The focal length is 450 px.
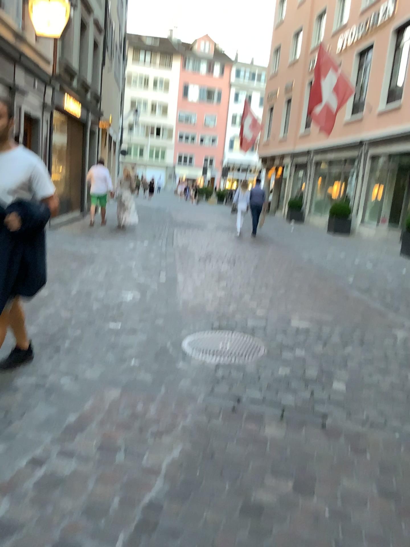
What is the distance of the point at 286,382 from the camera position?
9.75 ft

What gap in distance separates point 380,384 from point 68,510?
6.83 feet

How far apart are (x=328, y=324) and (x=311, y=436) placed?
182cm

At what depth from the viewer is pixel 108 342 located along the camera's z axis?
3541 millimetres

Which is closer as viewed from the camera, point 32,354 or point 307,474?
point 307,474

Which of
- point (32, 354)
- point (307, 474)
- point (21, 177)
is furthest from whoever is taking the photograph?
point (32, 354)

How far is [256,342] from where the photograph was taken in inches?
142

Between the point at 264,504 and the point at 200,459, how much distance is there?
1.27ft

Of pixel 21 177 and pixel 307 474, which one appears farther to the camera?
pixel 21 177

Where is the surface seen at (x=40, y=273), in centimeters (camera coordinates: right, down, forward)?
(-97, 4, 269)

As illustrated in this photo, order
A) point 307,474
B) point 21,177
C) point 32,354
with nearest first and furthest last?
point 307,474 < point 21,177 < point 32,354

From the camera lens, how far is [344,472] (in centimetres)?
222

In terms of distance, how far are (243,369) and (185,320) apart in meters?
1.11

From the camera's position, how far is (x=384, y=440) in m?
2.39

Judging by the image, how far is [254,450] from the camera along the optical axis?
2.34 metres

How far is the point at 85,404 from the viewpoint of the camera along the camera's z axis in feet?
8.69

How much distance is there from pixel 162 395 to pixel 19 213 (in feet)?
4.50

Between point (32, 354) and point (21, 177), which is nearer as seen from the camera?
point (21, 177)

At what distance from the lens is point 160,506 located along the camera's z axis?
191cm

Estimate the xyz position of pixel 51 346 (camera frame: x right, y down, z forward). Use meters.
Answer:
(-1.11, 0.57, 3.29)

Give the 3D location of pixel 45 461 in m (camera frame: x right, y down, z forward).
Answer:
(-0.74, 0.90, 2.11)

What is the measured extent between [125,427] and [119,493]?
0.52 m

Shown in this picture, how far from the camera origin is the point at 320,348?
3.57 m
